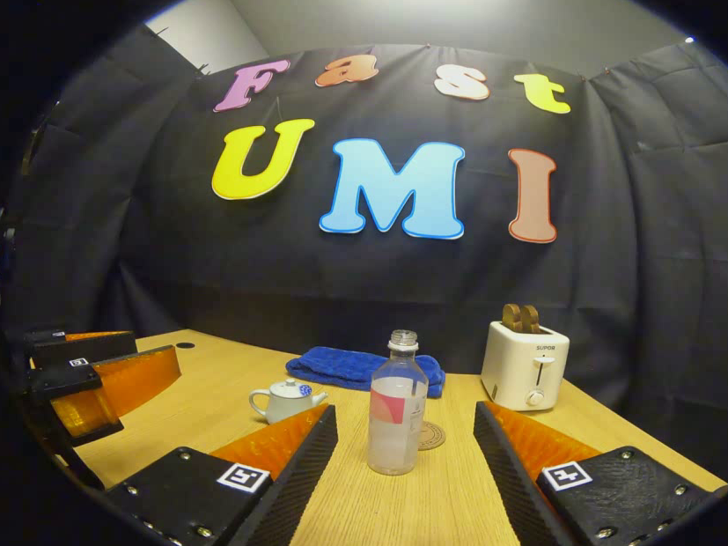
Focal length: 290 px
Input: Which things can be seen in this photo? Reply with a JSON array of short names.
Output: ["bottle", "teapot", "blue towel", "toaster", "bread slices", "round coaster", "table", "black curtain", "colourful letters", "gripper fingers"]
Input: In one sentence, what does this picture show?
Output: A wide-angle view from a gripper shows a wooden table with a bottle, a small teapot, a blue towel and a toaster, in front of a black curtain with colourful letters spelling "Fast UMI".
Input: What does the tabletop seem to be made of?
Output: It seems to be made of light-coloured wood.
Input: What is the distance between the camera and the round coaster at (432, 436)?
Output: 33.0 cm.
